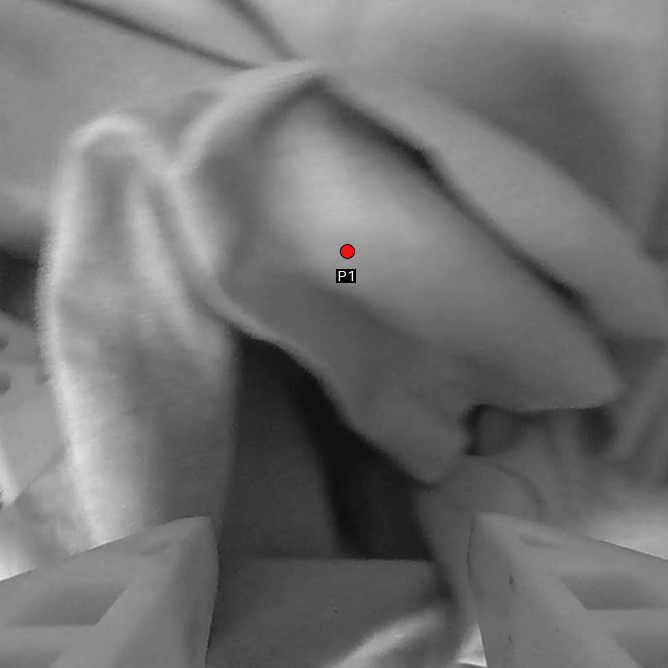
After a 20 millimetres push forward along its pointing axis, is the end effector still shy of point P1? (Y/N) Y.
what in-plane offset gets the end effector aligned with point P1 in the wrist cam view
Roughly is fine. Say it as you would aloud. Right one millimetre, then up forty millimetres.
